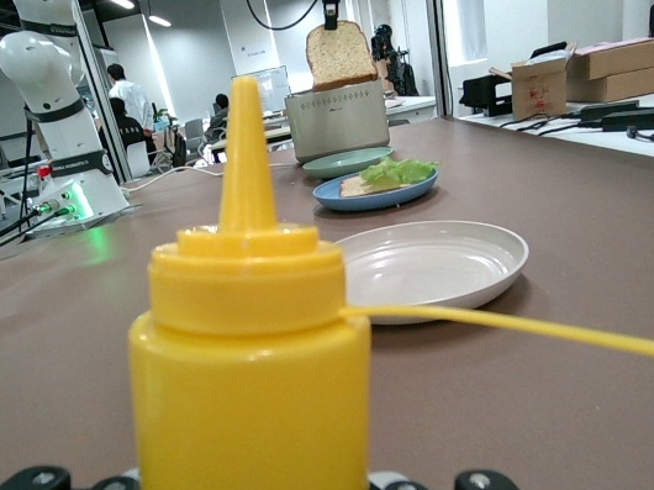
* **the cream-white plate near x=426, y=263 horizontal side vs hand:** right
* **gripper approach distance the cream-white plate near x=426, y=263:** 29.5 centimetres
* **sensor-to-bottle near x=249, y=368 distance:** 8.2 centimetres
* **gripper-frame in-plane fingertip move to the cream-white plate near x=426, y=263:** 13.0 centimetres to the right; 3.4 centimetres up
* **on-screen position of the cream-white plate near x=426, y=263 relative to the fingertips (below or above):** above
